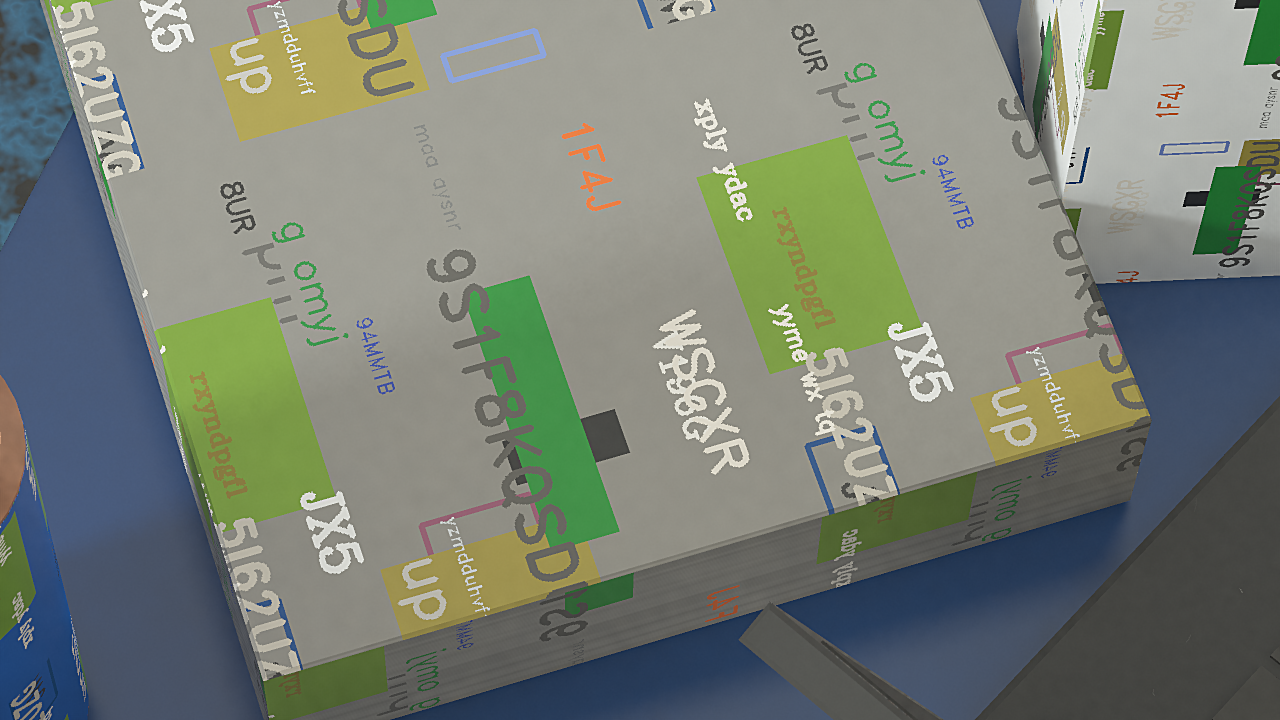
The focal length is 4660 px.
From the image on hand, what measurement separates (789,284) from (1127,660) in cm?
10.4

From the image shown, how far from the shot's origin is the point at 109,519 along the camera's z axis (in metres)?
0.981

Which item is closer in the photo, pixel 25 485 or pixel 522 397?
pixel 25 485

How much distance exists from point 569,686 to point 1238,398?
15.7 centimetres

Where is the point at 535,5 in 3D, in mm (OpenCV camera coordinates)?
(-22, -75, 988)

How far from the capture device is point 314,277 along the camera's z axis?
3.147 ft

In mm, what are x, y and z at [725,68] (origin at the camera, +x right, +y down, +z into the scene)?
(18, -61, 982)

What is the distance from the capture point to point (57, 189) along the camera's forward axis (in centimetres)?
101.4

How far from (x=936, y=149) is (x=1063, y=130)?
2.8 centimetres

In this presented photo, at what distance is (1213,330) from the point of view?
1004mm

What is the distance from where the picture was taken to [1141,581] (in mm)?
965

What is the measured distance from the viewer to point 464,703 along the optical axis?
3.162 ft

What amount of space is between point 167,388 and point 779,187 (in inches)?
5.26

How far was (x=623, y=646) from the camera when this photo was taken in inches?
38.04

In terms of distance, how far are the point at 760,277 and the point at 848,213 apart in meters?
0.024

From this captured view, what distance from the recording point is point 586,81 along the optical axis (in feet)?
3.216

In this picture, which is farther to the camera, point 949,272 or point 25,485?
point 949,272

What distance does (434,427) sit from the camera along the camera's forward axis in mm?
945

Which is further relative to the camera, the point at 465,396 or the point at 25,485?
the point at 465,396

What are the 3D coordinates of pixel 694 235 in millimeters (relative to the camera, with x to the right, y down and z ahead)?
(11, -26, 965)

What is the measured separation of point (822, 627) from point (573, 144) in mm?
113
